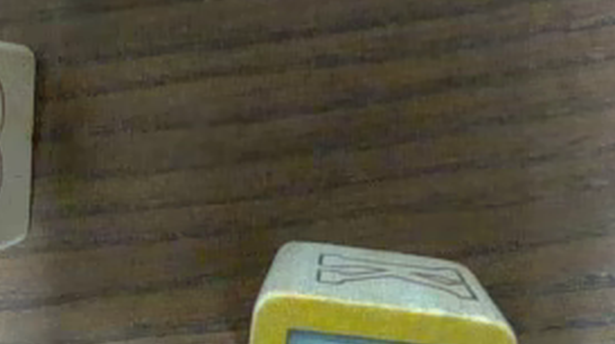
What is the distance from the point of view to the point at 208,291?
0.368 feet

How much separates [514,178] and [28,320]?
0.253 feet

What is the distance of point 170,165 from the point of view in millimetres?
111

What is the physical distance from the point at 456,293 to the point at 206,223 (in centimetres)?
4.0

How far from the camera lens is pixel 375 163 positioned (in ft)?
0.36

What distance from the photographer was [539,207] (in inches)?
4.28

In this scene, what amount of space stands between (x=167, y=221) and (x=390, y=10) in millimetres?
46

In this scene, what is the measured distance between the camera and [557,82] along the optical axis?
107 mm

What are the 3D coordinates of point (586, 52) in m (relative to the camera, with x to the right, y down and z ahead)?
(0.041, -0.018, 0.106)

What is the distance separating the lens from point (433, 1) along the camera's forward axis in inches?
4.20

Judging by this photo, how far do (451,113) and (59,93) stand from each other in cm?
5.9

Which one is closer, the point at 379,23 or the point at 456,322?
the point at 456,322

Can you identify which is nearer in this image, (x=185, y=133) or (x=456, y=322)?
(x=456, y=322)

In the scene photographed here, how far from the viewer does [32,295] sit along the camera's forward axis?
0.11m

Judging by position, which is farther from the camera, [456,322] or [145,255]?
[145,255]

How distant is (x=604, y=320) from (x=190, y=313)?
62mm

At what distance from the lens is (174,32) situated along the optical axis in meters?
0.11

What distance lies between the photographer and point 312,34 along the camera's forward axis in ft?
0.35

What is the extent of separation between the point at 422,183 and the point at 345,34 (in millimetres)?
25

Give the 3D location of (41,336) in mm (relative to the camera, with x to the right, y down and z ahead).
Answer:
(-41, 25, 114)

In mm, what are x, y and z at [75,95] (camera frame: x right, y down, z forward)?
(-35, -12, 110)
